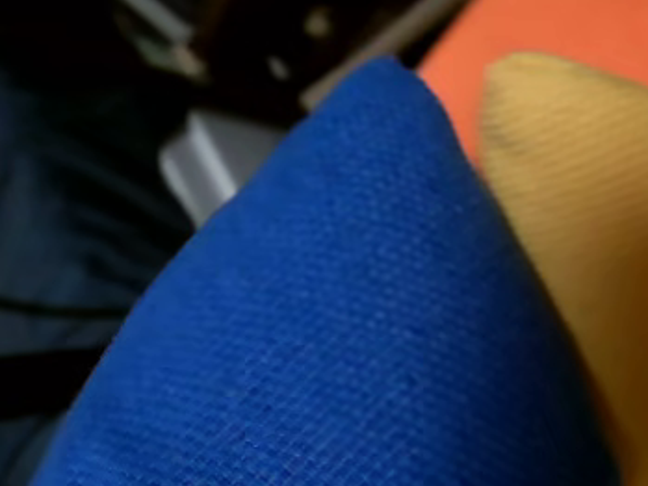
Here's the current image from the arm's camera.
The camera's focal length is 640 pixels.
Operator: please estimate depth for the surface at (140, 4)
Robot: Depth: 0.625 meters.
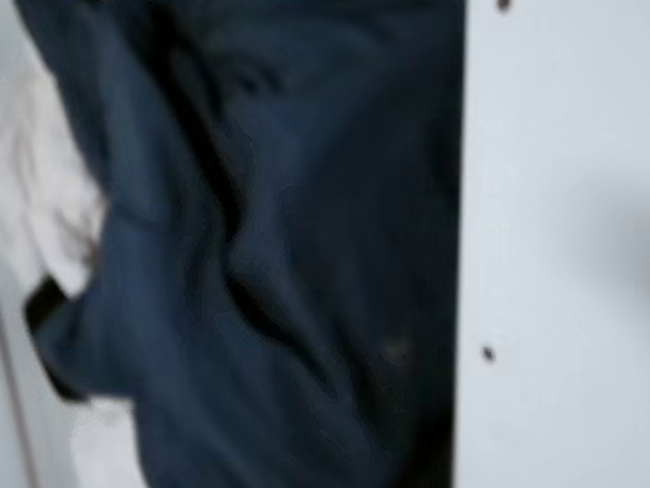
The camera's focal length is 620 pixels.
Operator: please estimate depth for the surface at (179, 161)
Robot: Depth: 0.558 meters.
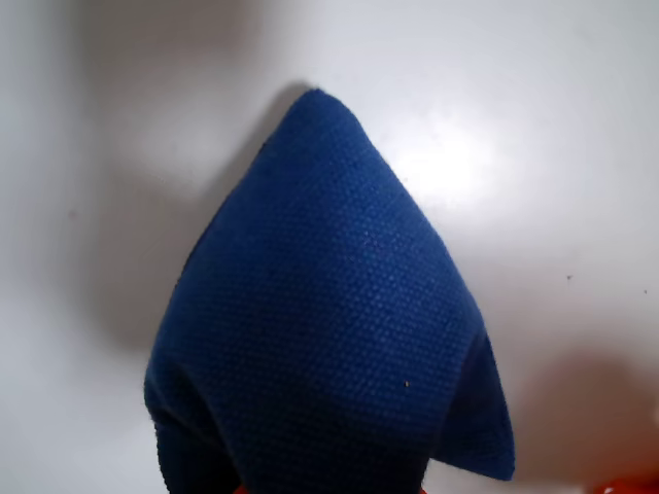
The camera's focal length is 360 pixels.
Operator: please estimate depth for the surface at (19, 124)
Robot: Depth: 0.091 meters.
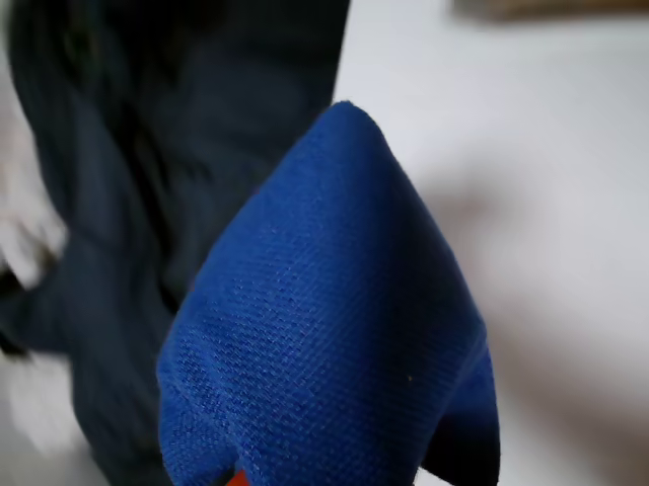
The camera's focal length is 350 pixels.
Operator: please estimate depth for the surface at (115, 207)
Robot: Depth: 0.529 meters.
